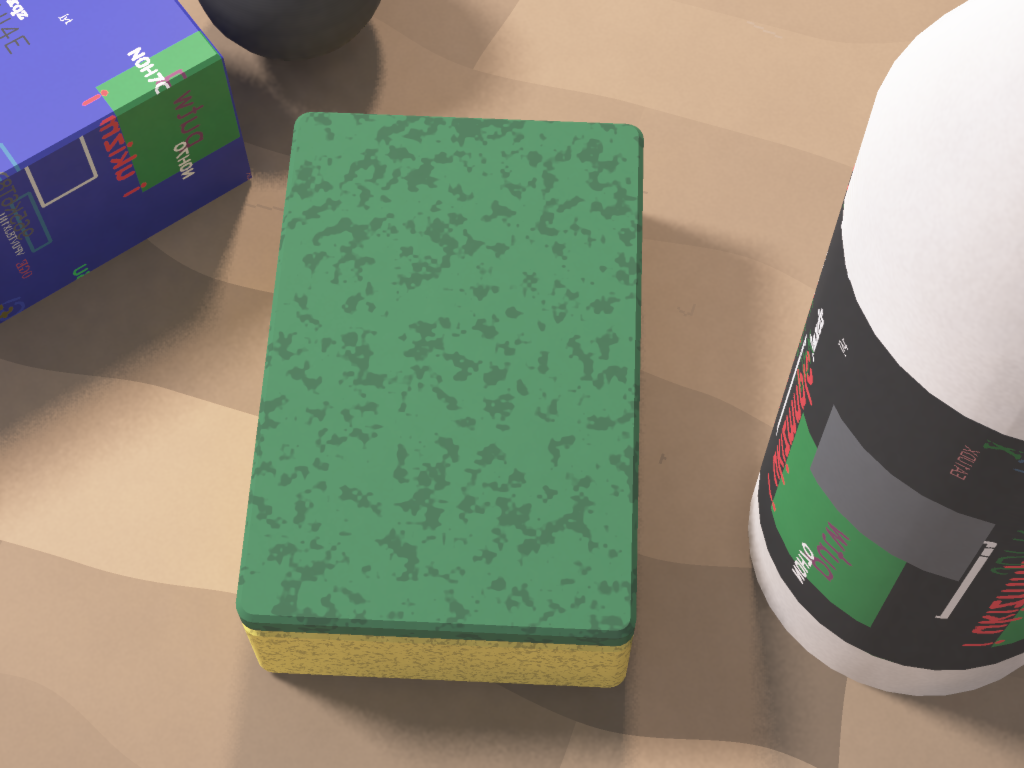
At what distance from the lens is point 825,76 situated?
366mm

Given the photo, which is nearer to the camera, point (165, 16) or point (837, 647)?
point (837, 647)

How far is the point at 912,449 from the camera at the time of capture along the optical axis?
0.232m

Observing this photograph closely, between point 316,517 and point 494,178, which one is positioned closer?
point 316,517

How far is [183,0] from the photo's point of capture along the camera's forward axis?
0.375 meters

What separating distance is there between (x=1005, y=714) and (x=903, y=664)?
2.6cm

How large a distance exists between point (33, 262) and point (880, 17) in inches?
7.13

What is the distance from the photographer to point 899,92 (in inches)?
8.34

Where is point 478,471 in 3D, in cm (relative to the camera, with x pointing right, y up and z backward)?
(-0.6, -1.5, -29.3)

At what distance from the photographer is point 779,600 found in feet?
1.009

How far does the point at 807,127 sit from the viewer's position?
36.0cm

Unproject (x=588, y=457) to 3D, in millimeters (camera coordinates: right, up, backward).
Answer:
(13, -12, -295)

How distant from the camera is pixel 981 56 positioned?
19.7 centimetres

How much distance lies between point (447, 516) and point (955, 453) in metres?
0.094

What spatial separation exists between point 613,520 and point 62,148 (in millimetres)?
117

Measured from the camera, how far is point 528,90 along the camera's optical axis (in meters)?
0.364

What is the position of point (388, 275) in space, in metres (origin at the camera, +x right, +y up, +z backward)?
(-0.022, 0.019, -0.310)

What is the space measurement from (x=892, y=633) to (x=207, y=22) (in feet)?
0.632

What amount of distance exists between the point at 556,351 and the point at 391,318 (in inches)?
1.15

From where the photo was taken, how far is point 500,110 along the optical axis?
36.2cm
